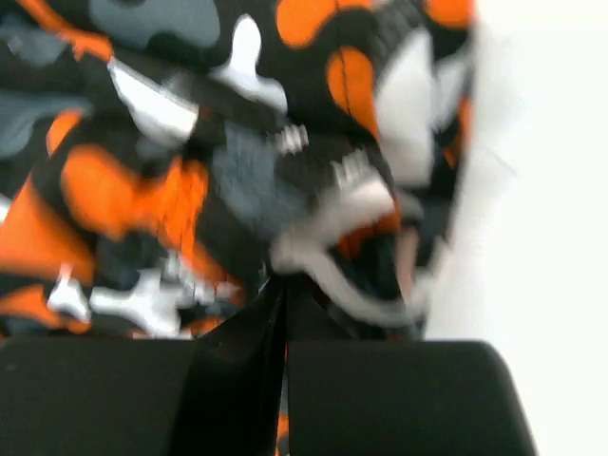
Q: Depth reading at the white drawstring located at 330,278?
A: 110 millimetres.
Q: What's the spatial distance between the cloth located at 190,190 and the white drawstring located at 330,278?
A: 47 millimetres.
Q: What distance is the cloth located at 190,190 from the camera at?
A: 93 millimetres.
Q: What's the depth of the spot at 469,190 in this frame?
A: 125 millimetres.
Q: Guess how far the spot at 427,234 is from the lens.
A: 121 millimetres.
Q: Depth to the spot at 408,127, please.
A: 102 millimetres.
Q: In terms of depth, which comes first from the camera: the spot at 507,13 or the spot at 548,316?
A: The spot at 507,13.
